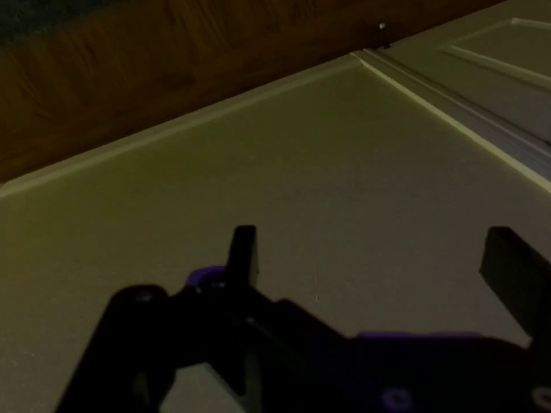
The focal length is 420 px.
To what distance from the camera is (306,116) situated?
1.05 meters

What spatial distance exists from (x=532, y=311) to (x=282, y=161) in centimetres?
76.7

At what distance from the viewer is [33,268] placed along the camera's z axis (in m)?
0.85

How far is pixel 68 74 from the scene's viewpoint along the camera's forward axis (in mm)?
1285

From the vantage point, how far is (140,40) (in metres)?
1.26

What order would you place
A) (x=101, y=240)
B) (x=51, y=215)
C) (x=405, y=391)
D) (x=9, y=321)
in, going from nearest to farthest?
(x=405, y=391), (x=9, y=321), (x=101, y=240), (x=51, y=215)

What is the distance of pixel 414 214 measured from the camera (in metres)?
0.59

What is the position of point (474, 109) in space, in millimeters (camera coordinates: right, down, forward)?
(373, -181, 774)

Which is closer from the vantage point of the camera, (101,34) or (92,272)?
(92,272)

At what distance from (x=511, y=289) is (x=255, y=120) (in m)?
1.06

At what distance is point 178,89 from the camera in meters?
1.34

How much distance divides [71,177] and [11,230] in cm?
26.1

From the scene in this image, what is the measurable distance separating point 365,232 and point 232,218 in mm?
256

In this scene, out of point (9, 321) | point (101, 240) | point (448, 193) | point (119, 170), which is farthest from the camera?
point (119, 170)

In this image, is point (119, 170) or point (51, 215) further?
point (119, 170)

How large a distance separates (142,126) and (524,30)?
1.13 meters

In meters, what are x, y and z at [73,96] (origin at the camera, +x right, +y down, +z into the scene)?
(-0.616, -0.338, 1.317)

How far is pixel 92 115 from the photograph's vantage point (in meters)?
1.35

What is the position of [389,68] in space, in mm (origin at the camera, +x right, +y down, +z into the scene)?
(306, -370, 1117)

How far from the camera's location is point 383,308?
1.536 feet

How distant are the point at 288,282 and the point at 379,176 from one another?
26.2 cm

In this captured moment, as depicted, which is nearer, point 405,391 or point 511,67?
point 405,391

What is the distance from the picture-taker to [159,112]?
1.36 m
